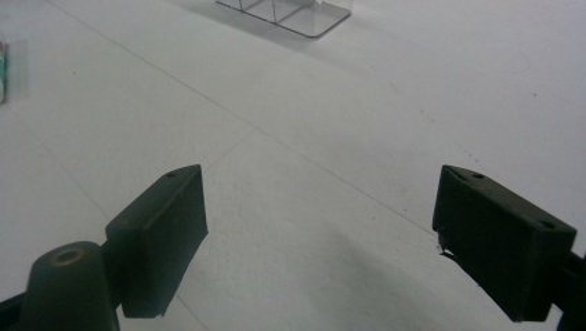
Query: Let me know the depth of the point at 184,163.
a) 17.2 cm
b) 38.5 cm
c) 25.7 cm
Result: a
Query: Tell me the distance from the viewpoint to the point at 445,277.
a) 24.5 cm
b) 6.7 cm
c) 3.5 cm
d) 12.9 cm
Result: d
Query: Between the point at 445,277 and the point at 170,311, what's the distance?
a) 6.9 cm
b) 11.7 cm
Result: b
